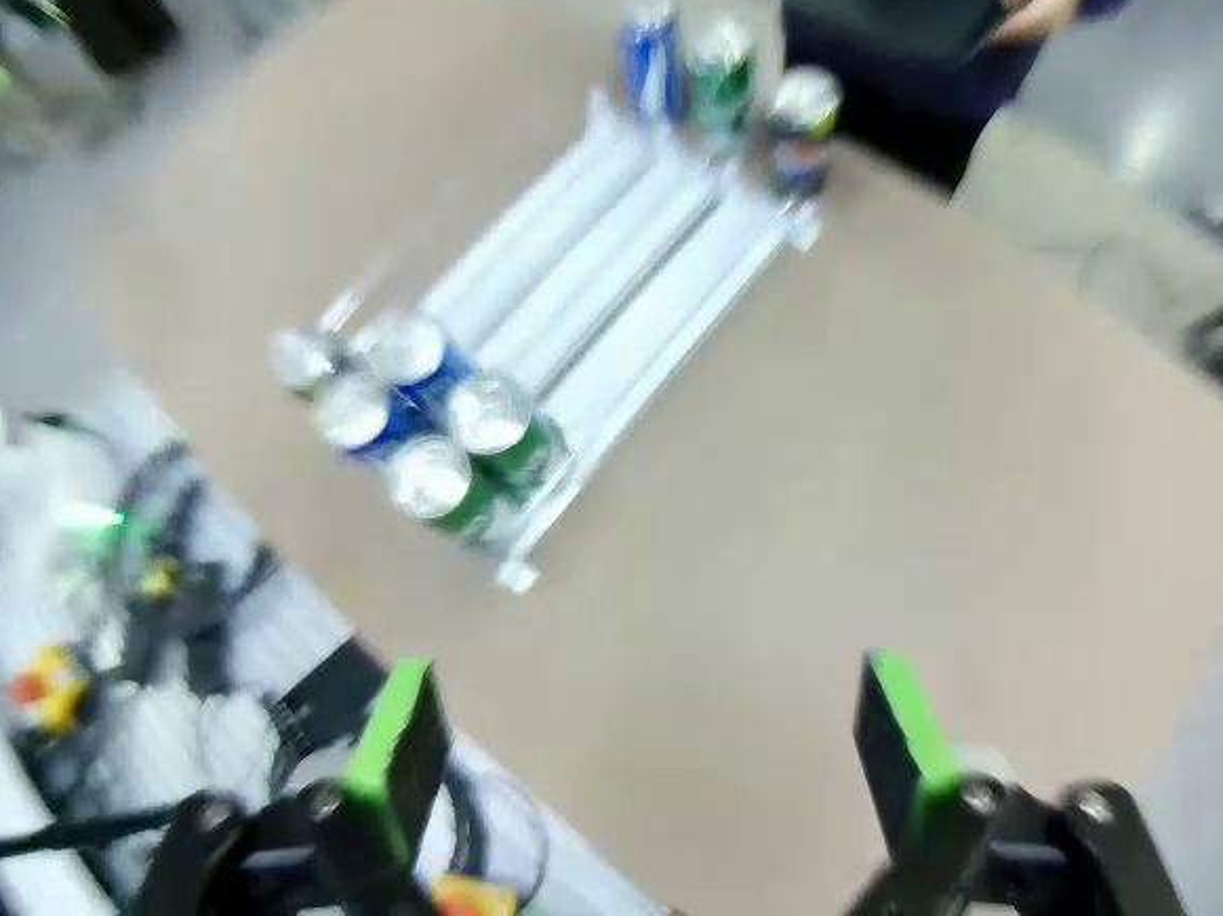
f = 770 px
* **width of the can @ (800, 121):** 5.0 cm
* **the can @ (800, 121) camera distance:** 53.6 cm
